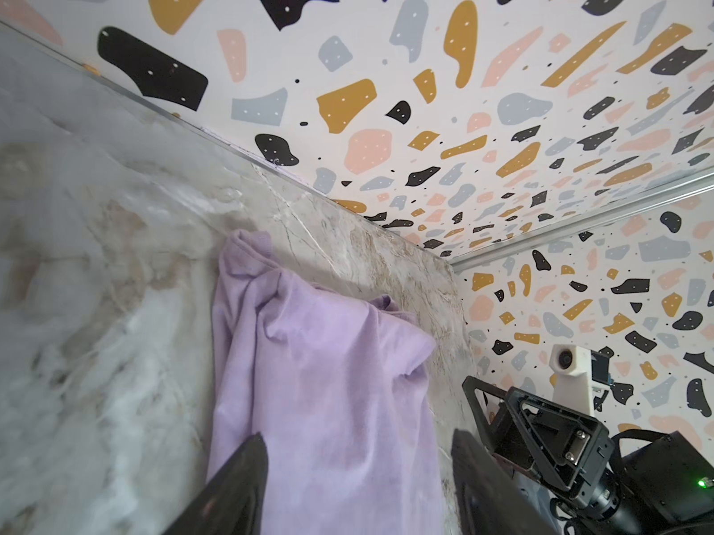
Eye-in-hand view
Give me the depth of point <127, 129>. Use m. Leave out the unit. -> 0.170
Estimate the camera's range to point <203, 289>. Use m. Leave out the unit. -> 0.179
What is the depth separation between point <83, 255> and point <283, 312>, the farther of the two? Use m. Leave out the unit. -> 0.062
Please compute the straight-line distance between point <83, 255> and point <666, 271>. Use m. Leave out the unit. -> 0.809
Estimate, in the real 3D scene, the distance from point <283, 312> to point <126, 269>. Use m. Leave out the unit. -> 0.086
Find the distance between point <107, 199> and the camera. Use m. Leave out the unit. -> 0.152
